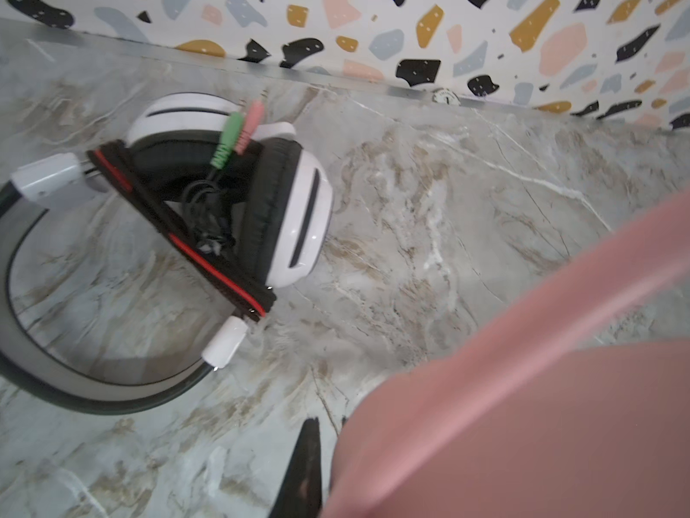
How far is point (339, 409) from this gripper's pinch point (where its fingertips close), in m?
0.161

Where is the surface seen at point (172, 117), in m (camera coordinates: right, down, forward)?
(-0.105, -0.080, 0.178)

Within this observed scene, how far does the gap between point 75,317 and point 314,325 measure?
183mm

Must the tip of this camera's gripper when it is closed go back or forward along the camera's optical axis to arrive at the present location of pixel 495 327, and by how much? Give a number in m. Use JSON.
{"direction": "back", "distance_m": 0.022}

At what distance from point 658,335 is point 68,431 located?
1.944ft

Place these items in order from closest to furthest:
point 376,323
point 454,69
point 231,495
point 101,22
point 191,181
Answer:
point 191,181
point 231,495
point 376,323
point 101,22
point 454,69

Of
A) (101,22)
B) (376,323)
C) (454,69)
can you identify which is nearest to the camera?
(376,323)

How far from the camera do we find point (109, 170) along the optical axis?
0.587 ft

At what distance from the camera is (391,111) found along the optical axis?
14.01 inches

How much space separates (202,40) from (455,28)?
0.281 metres

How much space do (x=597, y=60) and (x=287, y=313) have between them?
0.493 meters

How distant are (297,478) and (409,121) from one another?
1.195 ft

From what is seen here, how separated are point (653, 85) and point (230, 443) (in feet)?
2.236

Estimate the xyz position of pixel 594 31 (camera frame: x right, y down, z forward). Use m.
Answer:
(0.293, -0.249, 0.366)

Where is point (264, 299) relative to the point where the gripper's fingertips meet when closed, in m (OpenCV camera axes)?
(-0.053, -0.028, 0.109)

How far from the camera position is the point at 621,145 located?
1.494 ft

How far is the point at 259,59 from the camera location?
13.69 inches

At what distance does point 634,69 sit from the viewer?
420 mm

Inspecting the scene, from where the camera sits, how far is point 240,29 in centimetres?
31.7

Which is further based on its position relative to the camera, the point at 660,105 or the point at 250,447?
the point at 660,105

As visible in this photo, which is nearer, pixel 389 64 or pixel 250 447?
pixel 250 447

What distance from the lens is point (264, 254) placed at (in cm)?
17.9

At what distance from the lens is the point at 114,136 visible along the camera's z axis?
26.0 cm

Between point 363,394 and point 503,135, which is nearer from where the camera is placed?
point 363,394

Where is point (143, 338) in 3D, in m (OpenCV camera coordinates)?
(-0.157, 0.058, 0.219)

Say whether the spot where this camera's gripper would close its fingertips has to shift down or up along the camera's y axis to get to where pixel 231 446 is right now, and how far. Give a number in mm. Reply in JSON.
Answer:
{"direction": "down", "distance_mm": 78}

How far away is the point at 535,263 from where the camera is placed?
0.343 metres
